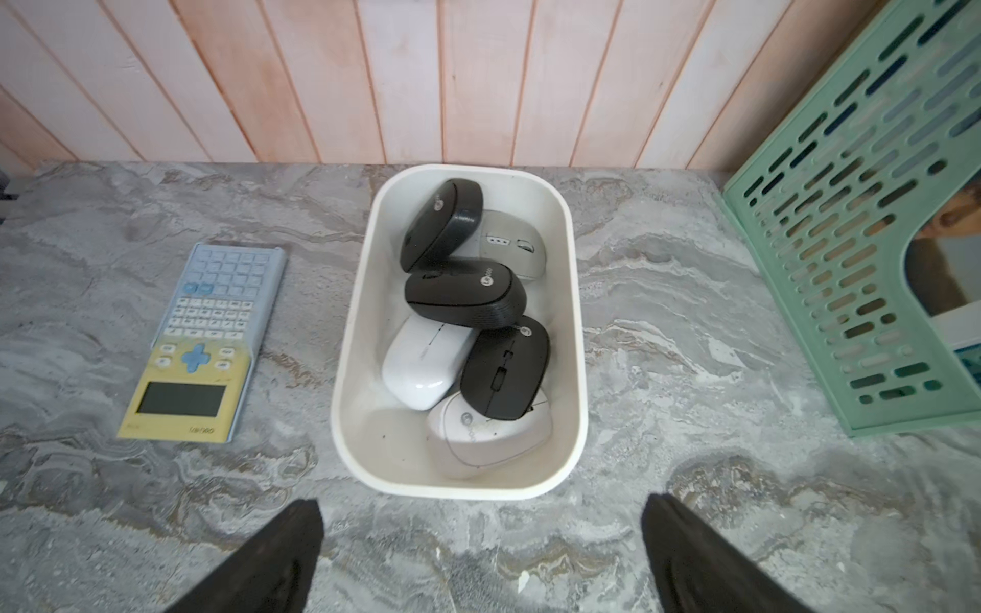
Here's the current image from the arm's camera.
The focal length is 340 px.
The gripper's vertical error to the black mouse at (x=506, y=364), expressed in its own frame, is 2.3 in down.
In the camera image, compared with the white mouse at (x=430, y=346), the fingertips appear lower.
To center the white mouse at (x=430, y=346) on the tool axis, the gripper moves 1.6 in left and 2.2 in down.
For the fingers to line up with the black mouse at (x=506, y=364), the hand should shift 0.7 in right.
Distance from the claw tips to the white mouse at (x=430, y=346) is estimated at 7.3 in.
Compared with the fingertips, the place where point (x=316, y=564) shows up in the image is lower.
